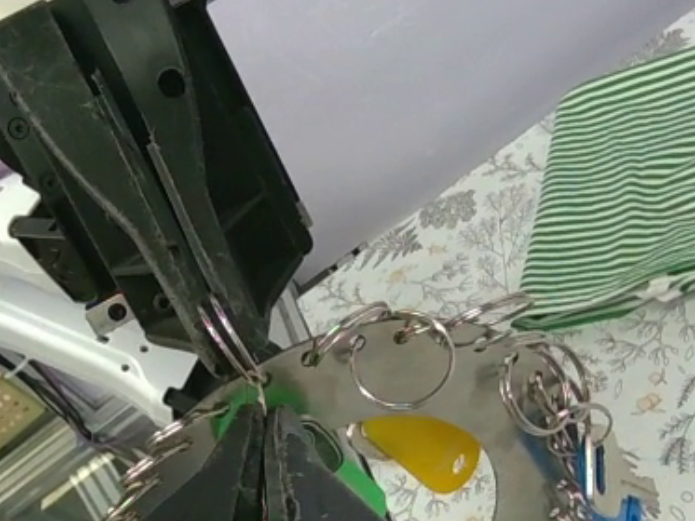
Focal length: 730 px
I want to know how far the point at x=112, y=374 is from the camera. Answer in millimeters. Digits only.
480
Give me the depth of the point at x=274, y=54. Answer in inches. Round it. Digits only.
28
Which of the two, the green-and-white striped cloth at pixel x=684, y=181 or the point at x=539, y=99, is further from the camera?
point at x=539, y=99
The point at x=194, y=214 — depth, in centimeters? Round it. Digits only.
17
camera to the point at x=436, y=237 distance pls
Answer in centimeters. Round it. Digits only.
71
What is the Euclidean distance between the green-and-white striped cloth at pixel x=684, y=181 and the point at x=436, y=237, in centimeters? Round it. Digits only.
22
